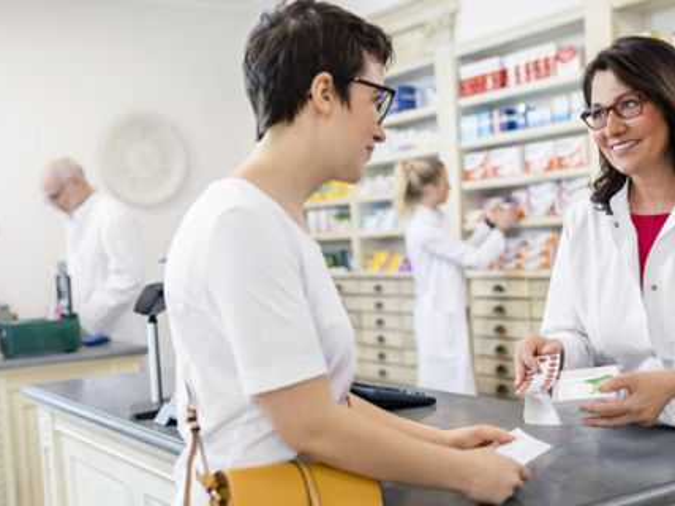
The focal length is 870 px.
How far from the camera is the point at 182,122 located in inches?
285

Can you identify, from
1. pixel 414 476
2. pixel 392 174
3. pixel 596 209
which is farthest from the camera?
pixel 392 174

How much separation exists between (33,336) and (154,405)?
1871mm

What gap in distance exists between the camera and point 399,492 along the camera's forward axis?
1460mm

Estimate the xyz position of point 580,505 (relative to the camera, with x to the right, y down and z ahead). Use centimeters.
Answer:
(38, 39, 135)

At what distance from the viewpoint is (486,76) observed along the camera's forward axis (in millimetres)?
5446

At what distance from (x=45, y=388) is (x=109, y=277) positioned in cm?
187

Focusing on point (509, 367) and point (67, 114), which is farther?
point (67, 114)

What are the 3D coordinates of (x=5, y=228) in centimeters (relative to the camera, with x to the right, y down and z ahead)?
(-245, -18, 636)

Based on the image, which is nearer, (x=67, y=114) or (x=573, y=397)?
(x=573, y=397)

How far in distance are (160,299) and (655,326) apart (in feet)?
4.35

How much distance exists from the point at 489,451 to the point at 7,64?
596 cm

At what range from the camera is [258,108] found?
1.32 metres

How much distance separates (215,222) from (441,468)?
48 centimetres

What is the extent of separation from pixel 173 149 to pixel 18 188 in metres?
1.32

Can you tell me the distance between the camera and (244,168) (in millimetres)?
1279

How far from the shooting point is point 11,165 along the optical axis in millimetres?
6396

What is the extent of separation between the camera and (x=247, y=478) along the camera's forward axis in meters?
1.19

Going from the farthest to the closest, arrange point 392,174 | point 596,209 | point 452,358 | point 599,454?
point 392,174 > point 452,358 > point 596,209 > point 599,454

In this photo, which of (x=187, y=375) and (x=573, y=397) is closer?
(x=187, y=375)

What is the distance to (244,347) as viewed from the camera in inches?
44.8

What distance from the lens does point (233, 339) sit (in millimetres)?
1149

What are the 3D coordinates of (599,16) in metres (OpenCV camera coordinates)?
(1.39, -1.25, 4.65)
